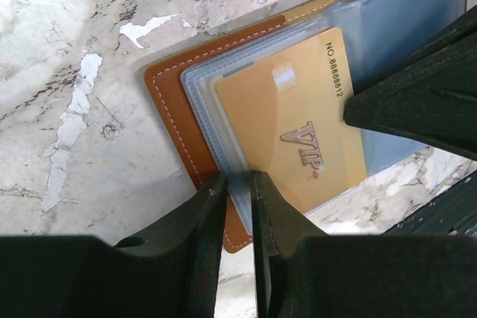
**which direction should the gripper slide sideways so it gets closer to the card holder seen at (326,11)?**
right

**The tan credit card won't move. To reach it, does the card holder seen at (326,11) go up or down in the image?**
down

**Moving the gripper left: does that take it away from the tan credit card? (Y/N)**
Y

